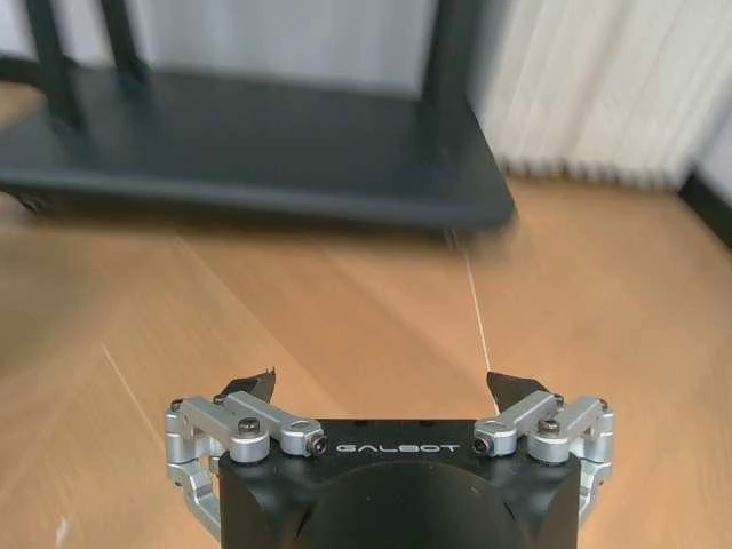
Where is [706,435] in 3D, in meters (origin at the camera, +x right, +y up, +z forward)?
(0.361, -0.164, 0.463)

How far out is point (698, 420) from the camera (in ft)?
1.560

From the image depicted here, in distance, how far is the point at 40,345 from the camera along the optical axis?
447 millimetres

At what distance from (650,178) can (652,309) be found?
0.322 metres

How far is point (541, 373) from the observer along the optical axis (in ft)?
1.630

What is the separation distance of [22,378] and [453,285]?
1.574 feet

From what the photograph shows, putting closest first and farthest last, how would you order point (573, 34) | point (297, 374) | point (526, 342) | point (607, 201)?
point (297, 374) → point (526, 342) → point (573, 34) → point (607, 201)

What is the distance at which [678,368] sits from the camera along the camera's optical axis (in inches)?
20.79

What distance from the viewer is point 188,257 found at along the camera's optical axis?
1.868 ft

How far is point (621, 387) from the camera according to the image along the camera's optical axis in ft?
1.629

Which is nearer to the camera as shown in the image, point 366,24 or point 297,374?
point 297,374

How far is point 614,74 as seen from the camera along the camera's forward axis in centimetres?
70.2

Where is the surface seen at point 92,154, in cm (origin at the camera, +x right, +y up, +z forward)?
(-34.1, 15.7, 56.7)

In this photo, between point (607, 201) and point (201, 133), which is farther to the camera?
point (607, 201)

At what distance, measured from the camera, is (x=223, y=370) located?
0.451 metres

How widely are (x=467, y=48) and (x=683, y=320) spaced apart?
1.501 ft

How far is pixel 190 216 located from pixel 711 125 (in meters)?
0.851

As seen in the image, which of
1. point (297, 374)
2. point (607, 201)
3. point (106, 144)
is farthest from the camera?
point (607, 201)

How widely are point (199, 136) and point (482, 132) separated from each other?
0.447m

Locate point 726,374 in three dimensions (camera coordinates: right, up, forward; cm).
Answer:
(43.9, -11.6, 53.1)

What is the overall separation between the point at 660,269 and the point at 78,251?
2.682 ft

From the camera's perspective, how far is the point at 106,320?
0.480m

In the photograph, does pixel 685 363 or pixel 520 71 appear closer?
pixel 685 363
